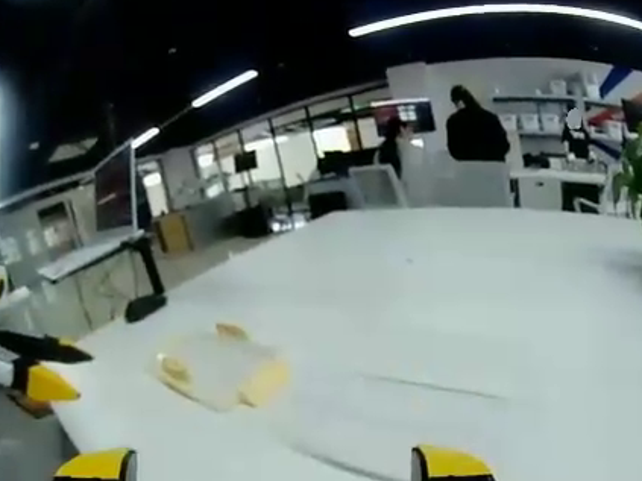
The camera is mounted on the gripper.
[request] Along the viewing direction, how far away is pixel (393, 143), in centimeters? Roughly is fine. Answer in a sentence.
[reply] Seen from the camera, pixel (393, 143) lies at a depth of 242 cm.
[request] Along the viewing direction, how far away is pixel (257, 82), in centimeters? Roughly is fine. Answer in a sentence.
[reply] Seen from the camera, pixel (257, 82) lies at a depth of 497 cm.
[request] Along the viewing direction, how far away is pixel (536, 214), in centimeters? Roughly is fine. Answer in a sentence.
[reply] Seen from the camera, pixel (536, 214) lies at a depth of 86 cm.
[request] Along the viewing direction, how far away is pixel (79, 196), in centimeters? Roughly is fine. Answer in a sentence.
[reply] Seen from the camera, pixel (79, 196) lies at a depth of 395 cm.
